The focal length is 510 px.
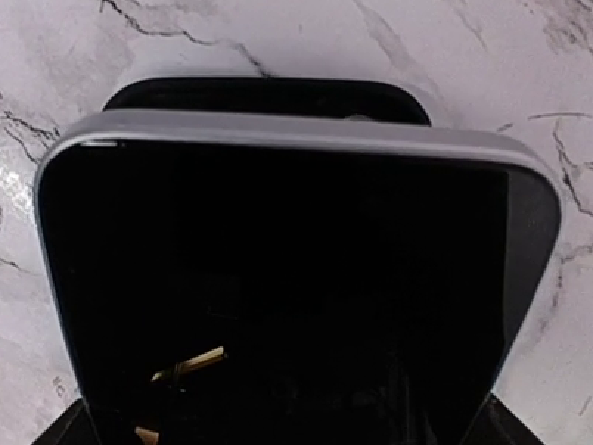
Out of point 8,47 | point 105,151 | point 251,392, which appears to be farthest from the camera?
point 8,47

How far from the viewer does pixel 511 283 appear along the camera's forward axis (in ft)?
0.220

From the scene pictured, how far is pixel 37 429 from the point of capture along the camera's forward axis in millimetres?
127

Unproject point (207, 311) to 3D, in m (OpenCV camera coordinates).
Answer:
(-0.012, 0.012, 0.069)

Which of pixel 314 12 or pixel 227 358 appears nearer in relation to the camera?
pixel 227 358

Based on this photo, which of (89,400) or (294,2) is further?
(294,2)

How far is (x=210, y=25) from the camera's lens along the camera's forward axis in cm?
11.0

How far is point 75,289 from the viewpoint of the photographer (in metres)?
0.067

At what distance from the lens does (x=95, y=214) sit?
61mm

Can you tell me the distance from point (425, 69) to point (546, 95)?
3.7cm

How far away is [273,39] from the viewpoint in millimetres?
112

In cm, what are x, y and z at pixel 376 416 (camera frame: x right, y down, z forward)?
(1.4, 3.3, 8.2)

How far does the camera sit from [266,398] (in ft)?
0.259

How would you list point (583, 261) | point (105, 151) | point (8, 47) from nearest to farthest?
point (105, 151), point (8, 47), point (583, 261)

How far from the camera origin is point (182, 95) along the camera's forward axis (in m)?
0.110

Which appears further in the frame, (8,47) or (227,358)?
(8,47)

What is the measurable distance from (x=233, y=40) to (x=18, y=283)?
0.082 meters

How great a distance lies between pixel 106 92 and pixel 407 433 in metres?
0.097

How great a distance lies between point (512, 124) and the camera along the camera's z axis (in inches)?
4.86

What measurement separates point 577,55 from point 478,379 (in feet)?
0.317

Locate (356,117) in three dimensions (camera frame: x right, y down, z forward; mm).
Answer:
(14, -24, 113)

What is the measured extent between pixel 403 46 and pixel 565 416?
131 mm

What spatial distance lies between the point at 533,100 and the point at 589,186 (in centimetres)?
3.2
